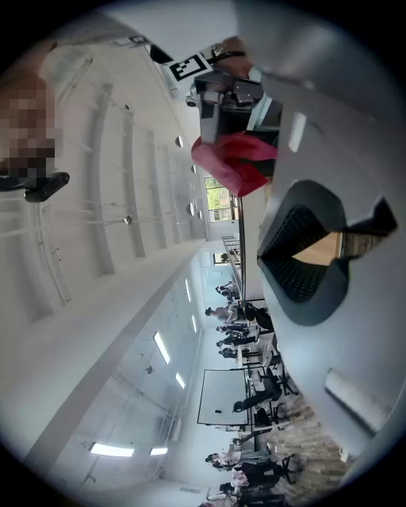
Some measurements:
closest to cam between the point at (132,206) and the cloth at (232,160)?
That's the cloth at (232,160).
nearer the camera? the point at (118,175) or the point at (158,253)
The point at (118,175) sits closer.
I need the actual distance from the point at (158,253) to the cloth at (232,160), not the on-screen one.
Around 4.31 m.
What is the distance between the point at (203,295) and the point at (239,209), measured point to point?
It comes to 5.61 m.
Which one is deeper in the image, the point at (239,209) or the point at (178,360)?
The point at (178,360) is the more distant one.
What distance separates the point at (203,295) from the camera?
I'd say 6.14 m.
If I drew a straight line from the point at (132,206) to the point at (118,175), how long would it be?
Straight line: 1.06 m.
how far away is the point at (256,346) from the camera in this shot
That's 3.93 m.
